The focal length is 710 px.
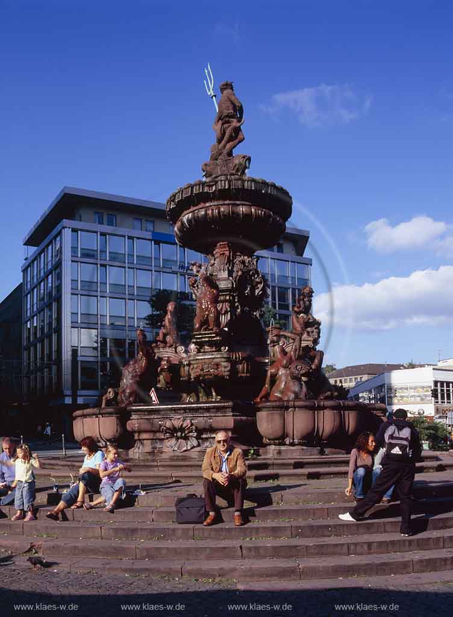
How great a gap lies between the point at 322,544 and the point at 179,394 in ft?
30.4

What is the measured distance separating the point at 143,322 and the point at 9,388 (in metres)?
13.5

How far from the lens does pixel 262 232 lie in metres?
17.8

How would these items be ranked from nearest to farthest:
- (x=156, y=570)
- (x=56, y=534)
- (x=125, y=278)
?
(x=156, y=570) < (x=56, y=534) < (x=125, y=278)

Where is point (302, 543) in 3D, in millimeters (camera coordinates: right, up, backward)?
(847, -2630, -7906)

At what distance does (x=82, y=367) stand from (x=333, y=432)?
161 feet

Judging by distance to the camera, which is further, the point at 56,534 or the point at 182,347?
the point at 182,347

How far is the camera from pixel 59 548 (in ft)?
27.3

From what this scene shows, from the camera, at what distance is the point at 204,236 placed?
17.9 meters

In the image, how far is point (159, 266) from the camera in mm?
64938

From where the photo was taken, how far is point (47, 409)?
6309 cm

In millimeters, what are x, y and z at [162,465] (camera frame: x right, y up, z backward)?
(-1157, -2830, -12719)

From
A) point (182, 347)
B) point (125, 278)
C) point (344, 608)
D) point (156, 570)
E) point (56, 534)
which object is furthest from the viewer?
point (125, 278)

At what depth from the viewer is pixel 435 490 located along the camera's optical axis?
388 inches

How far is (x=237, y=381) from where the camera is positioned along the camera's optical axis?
15680mm

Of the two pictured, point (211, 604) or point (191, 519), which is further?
point (191, 519)

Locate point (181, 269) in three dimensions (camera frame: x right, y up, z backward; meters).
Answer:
(-4.20, 3.59, -65.19)

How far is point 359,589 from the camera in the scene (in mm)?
6902

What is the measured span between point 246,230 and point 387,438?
9.69 m

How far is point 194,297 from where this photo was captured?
17.7 meters

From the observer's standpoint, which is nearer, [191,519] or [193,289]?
[191,519]

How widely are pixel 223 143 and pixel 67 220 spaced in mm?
45706

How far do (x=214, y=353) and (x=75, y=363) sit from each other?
151 ft
